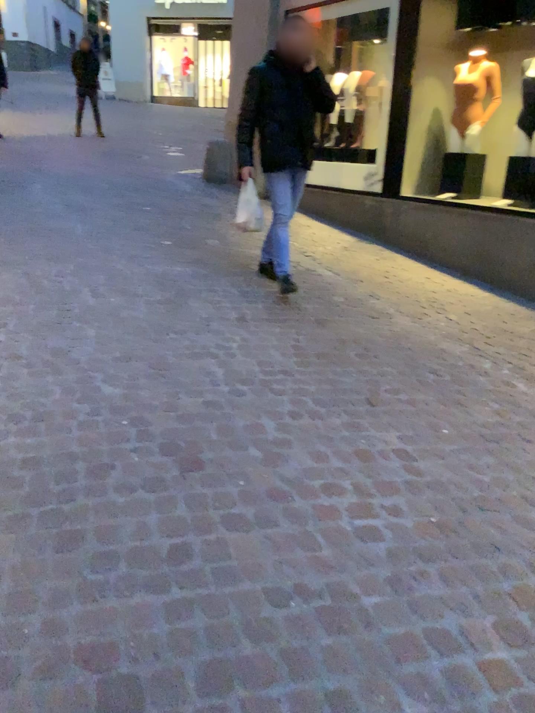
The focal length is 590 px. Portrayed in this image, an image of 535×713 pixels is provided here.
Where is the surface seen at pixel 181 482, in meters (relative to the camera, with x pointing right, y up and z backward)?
(-0.29, -0.45, -2.01)

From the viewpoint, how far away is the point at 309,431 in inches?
96.2

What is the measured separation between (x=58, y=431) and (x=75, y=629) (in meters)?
0.96

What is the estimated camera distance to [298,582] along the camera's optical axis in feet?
5.40

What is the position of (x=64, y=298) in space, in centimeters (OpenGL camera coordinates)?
(-125, 31, -365)

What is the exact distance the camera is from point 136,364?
287cm

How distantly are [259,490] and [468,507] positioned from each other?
29.7 inches

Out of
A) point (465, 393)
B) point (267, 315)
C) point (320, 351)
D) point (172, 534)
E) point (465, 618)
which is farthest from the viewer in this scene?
point (267, 315)

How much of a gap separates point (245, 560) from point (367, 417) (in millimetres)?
1115

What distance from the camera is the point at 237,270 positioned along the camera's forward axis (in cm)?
446

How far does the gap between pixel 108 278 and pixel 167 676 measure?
10.1ft

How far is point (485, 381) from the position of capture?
3.23 meters

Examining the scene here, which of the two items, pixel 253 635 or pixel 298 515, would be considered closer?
pixel 253 635

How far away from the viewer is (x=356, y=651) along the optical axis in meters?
1.45

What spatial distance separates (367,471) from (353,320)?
1.74 metres

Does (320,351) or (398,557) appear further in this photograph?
(320,351)

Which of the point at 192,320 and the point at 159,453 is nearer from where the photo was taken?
the point at 159,453

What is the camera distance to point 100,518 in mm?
1805

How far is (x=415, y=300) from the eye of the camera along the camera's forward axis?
434 cm

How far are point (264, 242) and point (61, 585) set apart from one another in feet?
9.43

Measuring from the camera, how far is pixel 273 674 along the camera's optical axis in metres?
1.36

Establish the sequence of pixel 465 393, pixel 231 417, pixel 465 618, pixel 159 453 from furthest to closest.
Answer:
pixel 465 393 → pixel 231 417 → pixel 159 453 → pixel 465 618

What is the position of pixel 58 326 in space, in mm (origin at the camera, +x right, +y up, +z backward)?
(-1144, 126, -3246)
